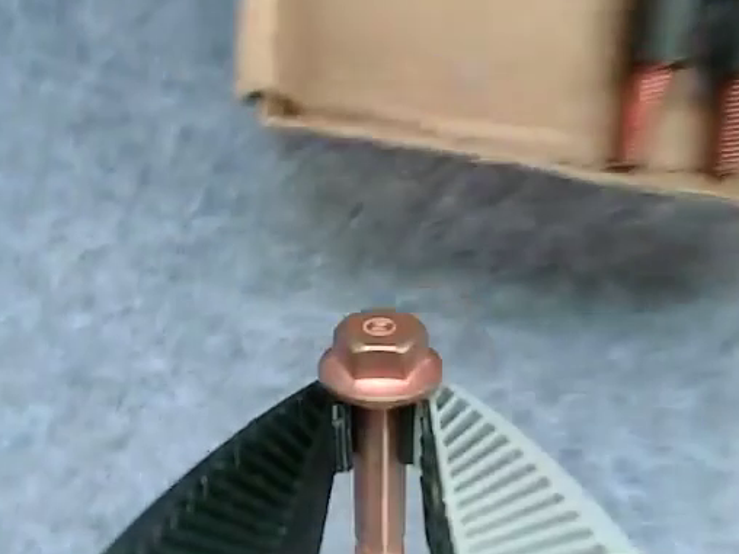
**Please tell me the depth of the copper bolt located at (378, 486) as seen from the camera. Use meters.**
0.130 m.

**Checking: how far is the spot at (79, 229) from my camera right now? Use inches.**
7.1 in.

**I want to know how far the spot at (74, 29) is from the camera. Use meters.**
0.166 m.

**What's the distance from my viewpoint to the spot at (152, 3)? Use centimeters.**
16.7 cm.

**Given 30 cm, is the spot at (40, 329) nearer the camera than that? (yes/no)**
Yes.

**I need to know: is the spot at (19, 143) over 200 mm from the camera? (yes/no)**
No.

